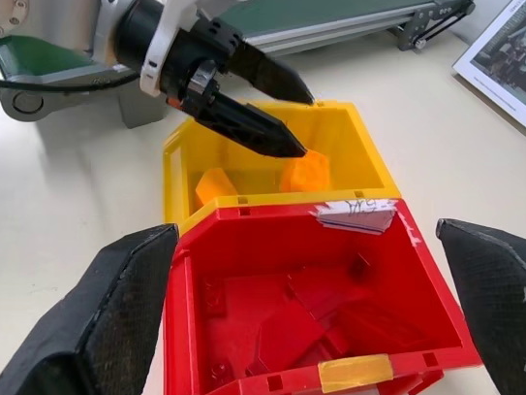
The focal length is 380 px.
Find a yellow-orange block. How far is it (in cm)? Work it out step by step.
Location: (306, 175)
Endpoints: (283, 170), (329, 170)
Span in the image = 329 - 283 = 46 px
True span ≈ 3.8 cm
Distance from the camera = focal length × true span / span in the image = 380 × 3.8 / 46 = 31.4 cm
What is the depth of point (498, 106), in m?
0.564
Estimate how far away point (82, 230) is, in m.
0.317
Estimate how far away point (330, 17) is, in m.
0.497
